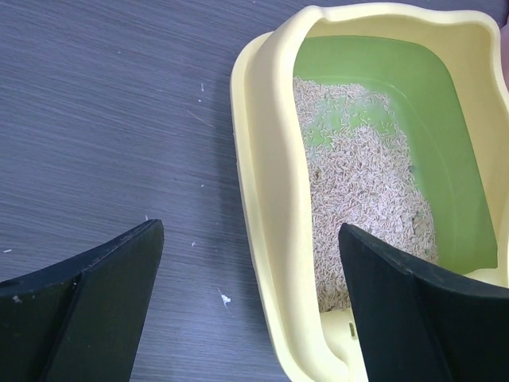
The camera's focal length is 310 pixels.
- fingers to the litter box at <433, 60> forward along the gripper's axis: 25.5 cm
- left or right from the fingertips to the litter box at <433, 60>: right
